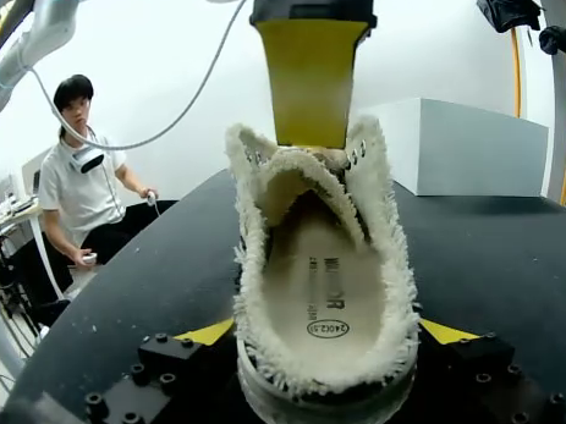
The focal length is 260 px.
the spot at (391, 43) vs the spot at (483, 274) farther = spot at (391, 43)
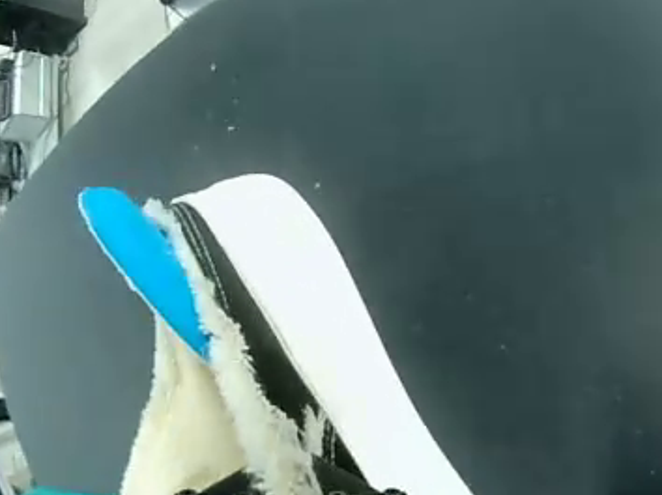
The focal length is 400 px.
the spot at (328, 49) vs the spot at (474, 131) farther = spot at (328, 49)
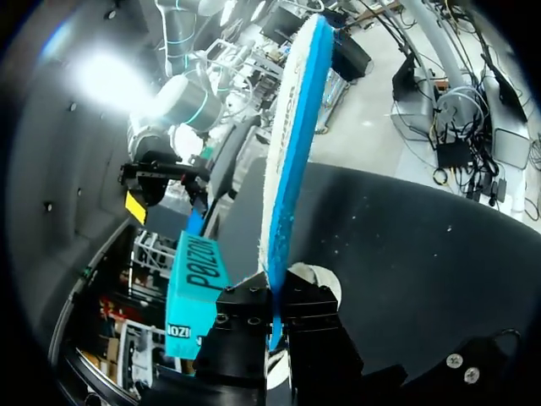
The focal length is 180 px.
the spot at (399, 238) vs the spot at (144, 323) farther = spot at (144, 323)
